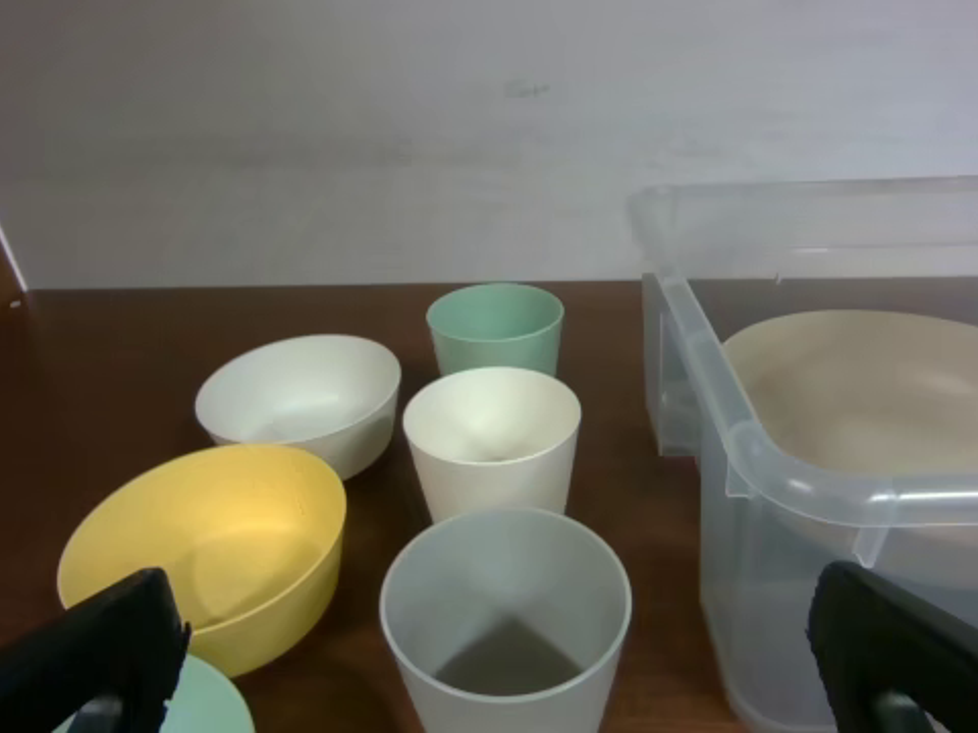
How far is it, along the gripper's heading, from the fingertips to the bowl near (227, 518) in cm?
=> Approx. 20.2cm.
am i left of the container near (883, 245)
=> Yes
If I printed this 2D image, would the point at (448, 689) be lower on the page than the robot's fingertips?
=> Yes.
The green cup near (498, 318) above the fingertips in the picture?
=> Yes.
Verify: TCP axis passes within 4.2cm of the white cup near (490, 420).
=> No
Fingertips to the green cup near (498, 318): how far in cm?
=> The gap is 32.2cm.
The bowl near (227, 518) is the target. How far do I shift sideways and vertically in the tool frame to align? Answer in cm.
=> The sideways and vertical offset from the gripper's axis to the bowl near (227, 518) is 14.4cm left and 14.9cm down.
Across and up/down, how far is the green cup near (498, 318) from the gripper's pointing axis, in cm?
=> The gripper should go 0.4cm left and 8.1cm down.
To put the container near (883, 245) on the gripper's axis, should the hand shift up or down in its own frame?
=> In gripper coordinates, the vertical direction toward the container near (883, 245) is down.
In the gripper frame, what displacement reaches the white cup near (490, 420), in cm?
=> Move the gripper 0.7cm left, 9.7cm down and 21.5cm forward.
